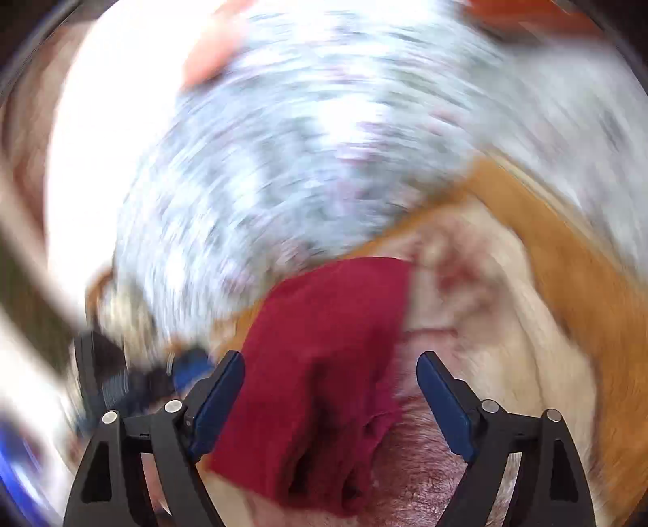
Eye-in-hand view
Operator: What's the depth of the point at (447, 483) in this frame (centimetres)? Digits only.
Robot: 9.5
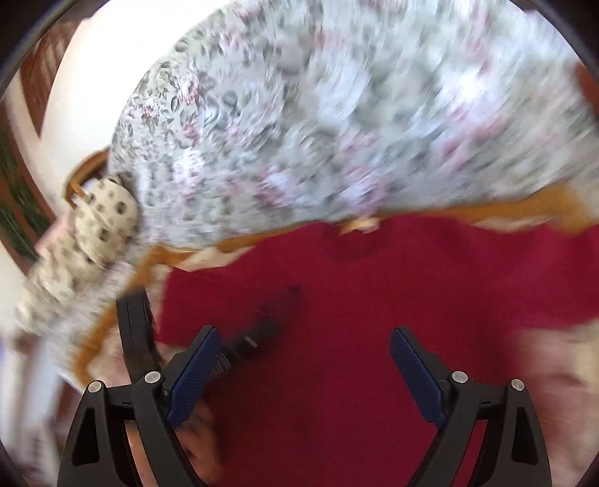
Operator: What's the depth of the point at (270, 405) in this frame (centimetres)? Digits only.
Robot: 18.6
